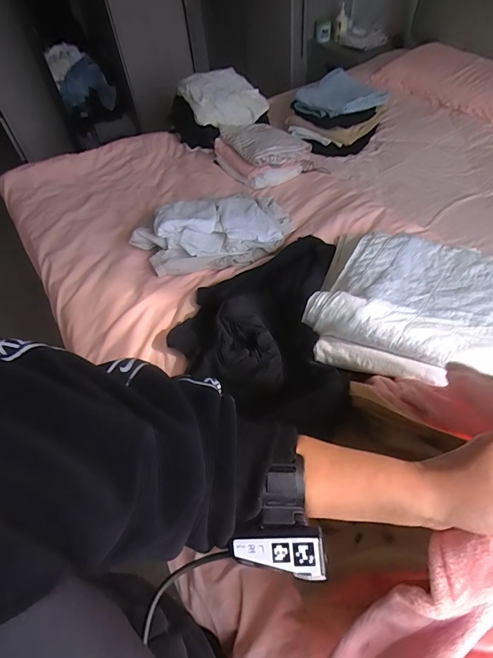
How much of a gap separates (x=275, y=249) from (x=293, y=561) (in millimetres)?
840

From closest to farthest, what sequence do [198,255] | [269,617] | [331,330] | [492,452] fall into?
1. [492,452]
2. [269,617]
3. [331,330]
4. [198,255]

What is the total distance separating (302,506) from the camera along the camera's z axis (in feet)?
0.948

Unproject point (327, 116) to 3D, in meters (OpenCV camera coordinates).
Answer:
(0.253, -0.661, 1.205)

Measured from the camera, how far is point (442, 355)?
669mm

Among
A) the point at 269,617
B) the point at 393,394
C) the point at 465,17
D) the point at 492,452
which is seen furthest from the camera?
the point at 465,17

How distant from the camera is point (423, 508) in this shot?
26.4cm

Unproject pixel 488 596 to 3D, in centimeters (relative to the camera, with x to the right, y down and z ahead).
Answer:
(16.6, 18.3, 26.5)

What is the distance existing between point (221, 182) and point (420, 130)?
71.2cm

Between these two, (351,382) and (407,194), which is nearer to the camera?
(351,382)

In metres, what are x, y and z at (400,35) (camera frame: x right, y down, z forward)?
(0.625, -1.190, 1.569)

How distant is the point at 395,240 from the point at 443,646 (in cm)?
80.5

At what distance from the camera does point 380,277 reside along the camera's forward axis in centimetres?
84.7

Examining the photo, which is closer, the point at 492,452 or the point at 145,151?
the point at 492,452

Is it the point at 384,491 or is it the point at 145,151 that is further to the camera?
the point at 145,151

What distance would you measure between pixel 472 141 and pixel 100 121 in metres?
1.322

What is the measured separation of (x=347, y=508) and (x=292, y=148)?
106.3cm

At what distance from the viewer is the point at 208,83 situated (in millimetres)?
1089

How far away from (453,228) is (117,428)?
115.6 centimetres

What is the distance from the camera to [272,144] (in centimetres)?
110.5

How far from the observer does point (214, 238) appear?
3.312 feet

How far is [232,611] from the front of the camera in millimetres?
553

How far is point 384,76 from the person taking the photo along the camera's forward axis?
4.635 feet
